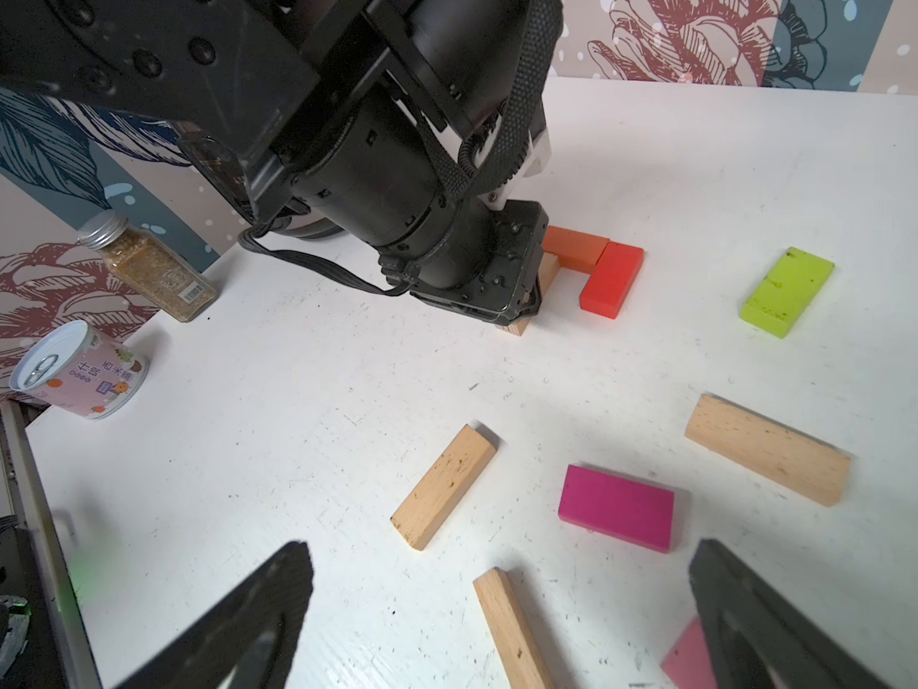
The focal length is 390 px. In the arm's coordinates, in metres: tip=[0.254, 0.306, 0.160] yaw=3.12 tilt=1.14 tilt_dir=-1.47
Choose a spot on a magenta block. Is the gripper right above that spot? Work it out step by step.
Magenta block: at (616, 506)
Going straight down, the gripper lands at: (577, 617)
Error right in the picture ≈ 0.030 m
Error up in the picture ≈ 0.048 m
Picture right, in the arm's axes = (cos(yaw), sin(yaw)) = (cos(3.12), sin(3.12)) = (-1.000, 0.022)
Picture up, in the arm's axes = (-sin(yaw), cos(yaw)) = (-0.022, -1.000)
Move = error right × picture right + error up × picture up = 0.030 × (-1.000, 0.022) + 0.048 × (-0.022, -1.000) = (-0.031, -0.047) m
Goal = tip + move = (0.254, 0.306) + (-0.031, -0.047) = (0.223, 0.259) m
Distance to move = √((-0.031)² + (-0.047)²) = 0.056 m
Lined up (within 0.02 m)? 0.056 ≥ 0.02, so no
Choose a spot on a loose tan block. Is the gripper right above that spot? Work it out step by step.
Loose tan block: at (512, 626)
Going straight down, the gripper lands at: (577, 617)
Error right in the picture ≈ -0.030 m
Error up in the picture ≈ -0.005 m
Picture right, in the arm's axes = (cos(yaw), sin(yaw)) = (cos(3.12), sin(3.12)) = (-1.000, 0.022)
Picture up, in the arm's axes = (-sin(yaw), cos(yaw)) = (-0.022, -1.000)
Move = error right × picture right + error up × picture up = -0.030 × (-1.000, 0.022) + (-0.005) × (-0.022, -1.000) = (0.030, 0.004) m
Goal = tip + move = (0.254, 0.306) + (0.030, 0.004) = (0.284, 0.310) m
Distance to move = √(0.030² + 0.004²) = 0.030 m
Lined up (within 0.02 m)? 0.030 ≥ 0.02, so no
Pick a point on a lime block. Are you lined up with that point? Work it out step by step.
Lime block: at (788, 292)
Going straight down, the gripper lands at: (577, 617)
Error right in the picture ≈ 0.162 m
Error up in the picture ≈ 0.167 m
Picture right, in the arm's axes = (cos(yaw), sin(yaw)) = (cos(3.12), sin(3.12)) = (-1.000, 0.022)
Picture up, in the arm's axes = (-sin(yaw), cos(yaw)) = (-0.022, -1.000)
Move = error right × picture right + error up × picture up = 0.162 × (-1.000, 0.022) + 0.167 × (-0.022, -1.000) = (-0.166, -0.163) m
Goal = tip + move = (0.254, 0.306) + (-0.166, -0.163) = (0.088, 0.143) m
Distance to move = √((-0.166)² + (-0.163)²) = 0.233 m
Lined up (within 0.02 m)? 0.233 ≥ 0.02, so no
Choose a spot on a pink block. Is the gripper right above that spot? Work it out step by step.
Pink block: at (692, 657)
Going straight down, the gripper lands at: (577, 617)
Error right in the picture ≈ 0.052 m
Error up in the picture ≈ -0.016 m
Picture right, in the arm's axes = (cos(yaw), sin(yaw)) = (cos(3.12), sin(3.12)) = (-1.000, 0.022)
Picture up, in the arm's axes = (-sin(yaw), cos(yaw)) = (-0.022, -1.000)
Move = error right × picture right + error up × picture up = 0.052 × (-1.000, 0.022) + (-0.016) × (-0.022, -1.000) = (-0.052, 0.017) m
Goal = tip + move = (0.254, 0.306) + (-0.052, 0.017) = (0.202, 0.323) m
Distance to move = √((-0.052)² + 0.017²) = 0.055 m
Lined up (within 0.02 m)? 0.055 ≥ 0.02, so no
